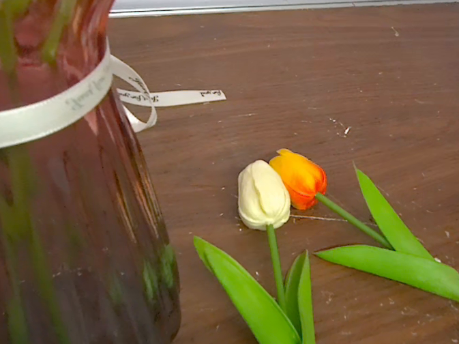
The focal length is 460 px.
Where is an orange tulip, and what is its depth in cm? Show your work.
Pixel: (303, 177)
Edge pixels: (287, 150), (316, 202)
Size in the image = √((316 - 287)² + (202 - 150)²) = 60 px
True size ≈ 4.0 cm
Distance = focal length · true size / size in the image = 460 · 4.0 / 60 = 30.7 cm
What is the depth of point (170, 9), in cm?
49.1
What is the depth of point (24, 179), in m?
0.13
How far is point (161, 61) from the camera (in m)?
0.42
